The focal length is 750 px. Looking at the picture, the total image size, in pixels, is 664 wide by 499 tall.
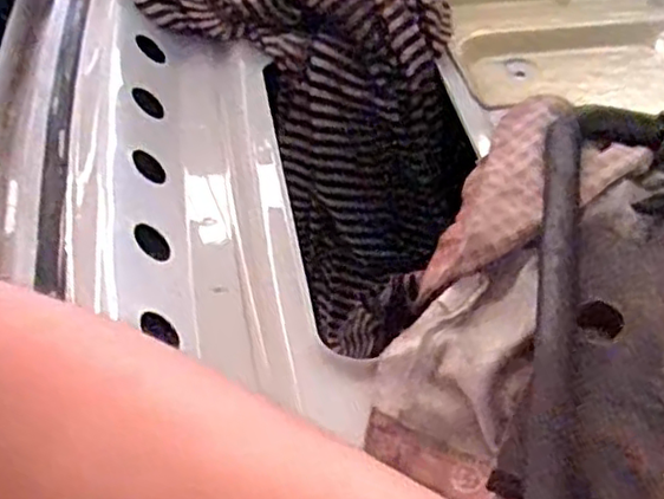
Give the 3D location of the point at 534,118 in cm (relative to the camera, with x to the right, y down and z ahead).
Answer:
(9.8, -6.1, 36.5)

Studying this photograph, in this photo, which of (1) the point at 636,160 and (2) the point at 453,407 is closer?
(2) the point at 453,407

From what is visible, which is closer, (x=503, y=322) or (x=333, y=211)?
(x=503, y=322)

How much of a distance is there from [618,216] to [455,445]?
5.11 inches

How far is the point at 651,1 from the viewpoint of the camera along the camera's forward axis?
0.51m

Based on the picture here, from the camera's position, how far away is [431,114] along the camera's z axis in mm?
433

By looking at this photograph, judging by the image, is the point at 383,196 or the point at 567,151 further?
the point at 383,196

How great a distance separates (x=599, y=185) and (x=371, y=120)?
0.15 metres

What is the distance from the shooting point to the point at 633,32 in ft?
1.57

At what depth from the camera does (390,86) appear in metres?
0.43

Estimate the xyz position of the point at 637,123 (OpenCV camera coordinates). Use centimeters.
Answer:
(14.6, -5.8, 36.1)

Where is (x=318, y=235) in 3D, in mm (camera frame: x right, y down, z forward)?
(-8, -7, 482)

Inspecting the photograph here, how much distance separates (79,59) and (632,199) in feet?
0.96

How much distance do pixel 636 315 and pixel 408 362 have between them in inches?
3.62

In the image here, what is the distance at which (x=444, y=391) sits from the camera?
0.28m

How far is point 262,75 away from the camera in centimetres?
43.8

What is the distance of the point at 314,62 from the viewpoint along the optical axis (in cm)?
43.3

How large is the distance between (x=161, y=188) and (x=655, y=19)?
33.2 cm

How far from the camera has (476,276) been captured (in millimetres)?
324

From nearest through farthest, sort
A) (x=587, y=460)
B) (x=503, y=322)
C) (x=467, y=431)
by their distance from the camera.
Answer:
(x=587, y=460), (x=467, y=431), (x=503, y=322)

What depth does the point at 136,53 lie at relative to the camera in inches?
17.07

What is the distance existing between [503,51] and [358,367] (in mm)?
255

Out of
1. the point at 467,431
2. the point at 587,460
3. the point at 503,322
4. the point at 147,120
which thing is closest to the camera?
the point at 587,460
